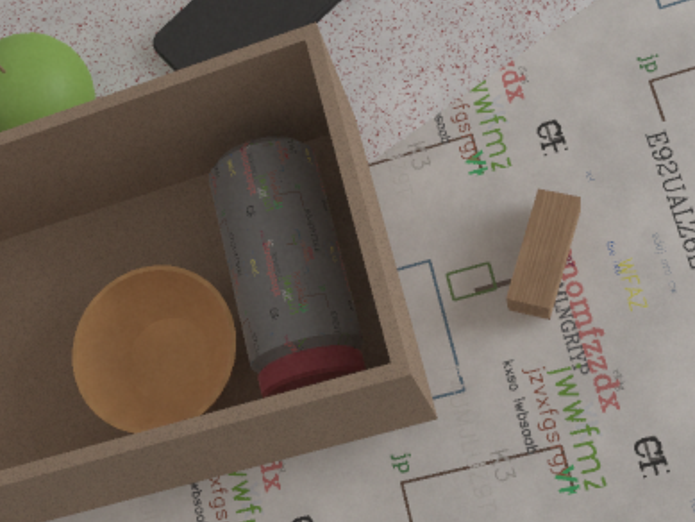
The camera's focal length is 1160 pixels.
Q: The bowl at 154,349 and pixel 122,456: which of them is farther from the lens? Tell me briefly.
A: Farther: the bowl at 154,349
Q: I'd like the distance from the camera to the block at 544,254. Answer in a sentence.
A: That's 0.672 m.
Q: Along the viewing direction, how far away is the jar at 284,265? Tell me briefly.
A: 0.650 m or so.
